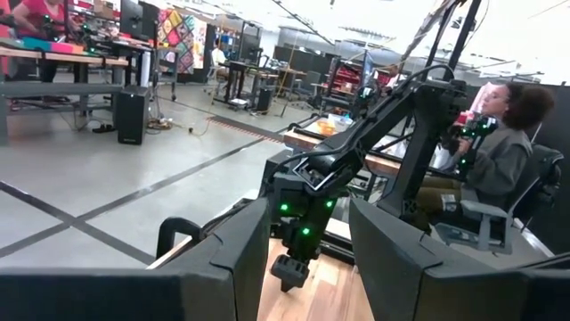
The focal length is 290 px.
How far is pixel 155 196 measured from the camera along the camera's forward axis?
2.369 meters

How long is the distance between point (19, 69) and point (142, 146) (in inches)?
48.87

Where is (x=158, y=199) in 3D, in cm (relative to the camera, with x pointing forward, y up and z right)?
(233.7, -29.7, -104.7)

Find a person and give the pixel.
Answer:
(508, 152)

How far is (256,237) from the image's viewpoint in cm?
7.5

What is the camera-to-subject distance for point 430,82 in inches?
18.94

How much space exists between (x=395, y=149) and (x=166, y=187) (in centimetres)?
192.0

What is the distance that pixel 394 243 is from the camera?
0.234 ft

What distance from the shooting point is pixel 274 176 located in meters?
0.438

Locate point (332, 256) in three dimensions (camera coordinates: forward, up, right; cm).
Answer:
(66.4, -21.6, 10.6)

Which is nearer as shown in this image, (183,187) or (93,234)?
(93,234)

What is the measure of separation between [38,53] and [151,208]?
174.5 centimetres

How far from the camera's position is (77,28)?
3.147 m

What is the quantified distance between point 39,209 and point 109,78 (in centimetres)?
218.7

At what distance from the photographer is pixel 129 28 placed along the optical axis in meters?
3.565

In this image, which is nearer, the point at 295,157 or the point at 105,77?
the point at 295,157

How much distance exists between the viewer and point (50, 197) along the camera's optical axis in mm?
2033
